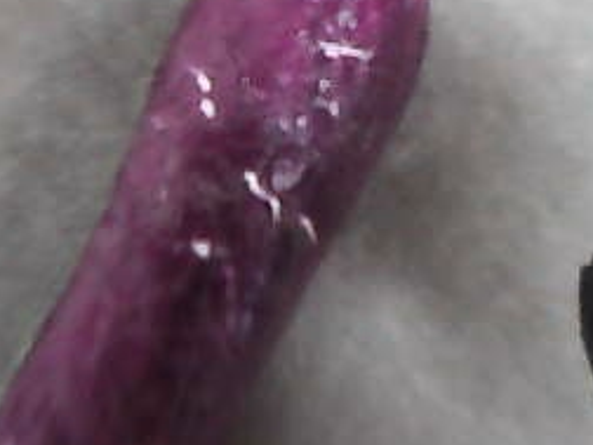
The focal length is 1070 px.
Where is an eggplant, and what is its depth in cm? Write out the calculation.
Location: (243, 246)
Opposite edges: (86, 244), (276, 334)
Size in pixels = sqrt((276 - 86)^2 + (334 - 244)^2) = 210 px
Real size ≈ 3.5 cm
Depth = focal length * real size / size in pixels = 1070 * 3.5 / 210 = 17.8 cm
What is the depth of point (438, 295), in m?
0.198
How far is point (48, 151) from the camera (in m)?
0.216
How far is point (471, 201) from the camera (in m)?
0.200
